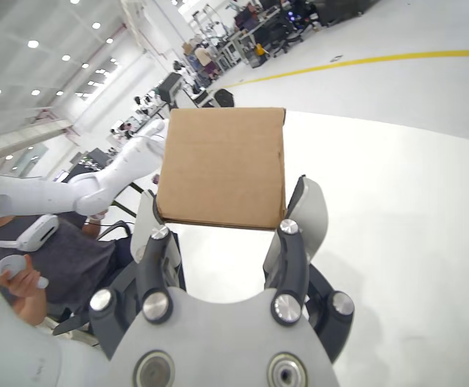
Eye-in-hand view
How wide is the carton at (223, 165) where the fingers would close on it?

Maybe 0.080 m.

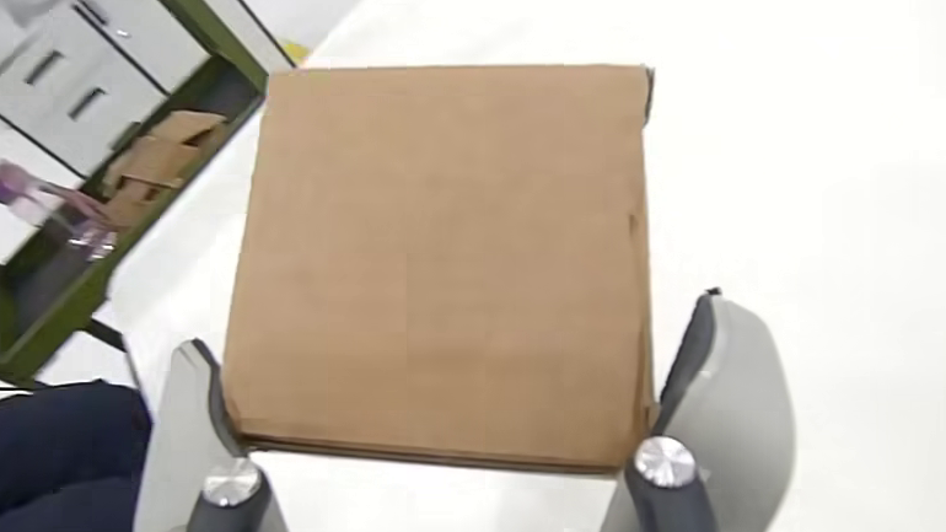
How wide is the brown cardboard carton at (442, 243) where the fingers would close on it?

Maybe 0.081 m.

